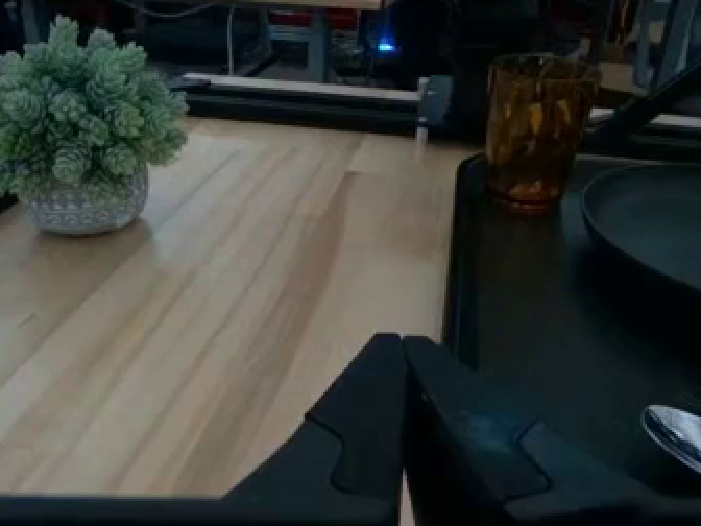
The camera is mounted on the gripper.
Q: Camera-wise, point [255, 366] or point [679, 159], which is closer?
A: Point [255, 366]
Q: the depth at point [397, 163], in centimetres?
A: Around 67 cm
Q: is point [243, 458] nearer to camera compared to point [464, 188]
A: Yes
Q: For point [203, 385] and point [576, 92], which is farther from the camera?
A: Point [576, 92]
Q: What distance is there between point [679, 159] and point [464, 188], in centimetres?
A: Around 26 cm
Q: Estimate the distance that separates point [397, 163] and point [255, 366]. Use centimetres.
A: Around 35 cm
